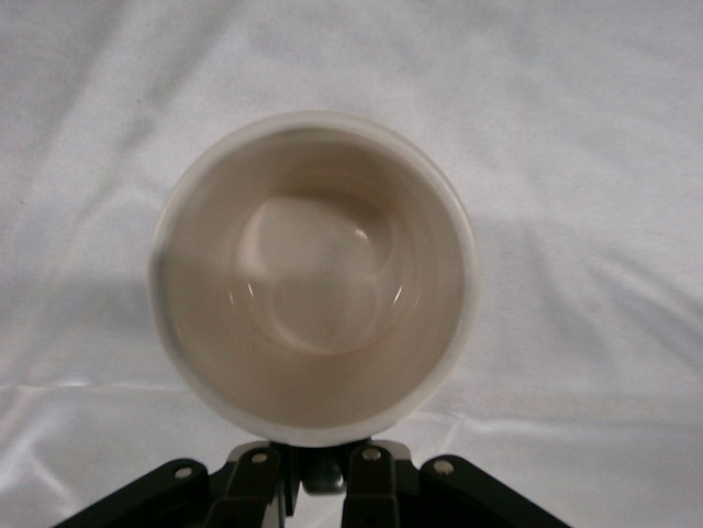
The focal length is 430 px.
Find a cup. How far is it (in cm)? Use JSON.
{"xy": [313, 264], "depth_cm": 18.0}
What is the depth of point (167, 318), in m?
0.140
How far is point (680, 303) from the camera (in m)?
0.211
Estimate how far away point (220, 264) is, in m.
0.166
